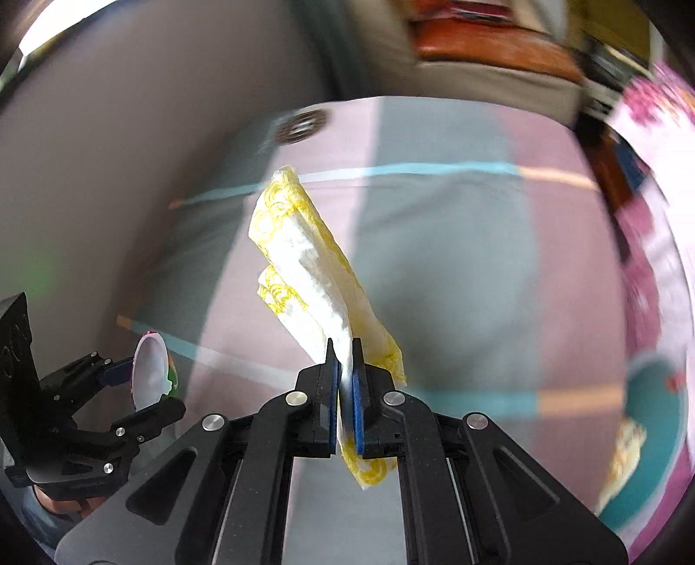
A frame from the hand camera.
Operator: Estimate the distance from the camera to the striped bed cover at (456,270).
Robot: 0.189 m
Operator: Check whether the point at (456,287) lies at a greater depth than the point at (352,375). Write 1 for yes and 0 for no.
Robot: 1
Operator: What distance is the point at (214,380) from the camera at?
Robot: 0.212 m
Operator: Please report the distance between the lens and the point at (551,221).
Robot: 0.177 m
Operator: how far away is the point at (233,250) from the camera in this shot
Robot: 0.269 m
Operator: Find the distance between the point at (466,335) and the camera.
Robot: 0.168 m
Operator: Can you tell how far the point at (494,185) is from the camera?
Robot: 0.208 m
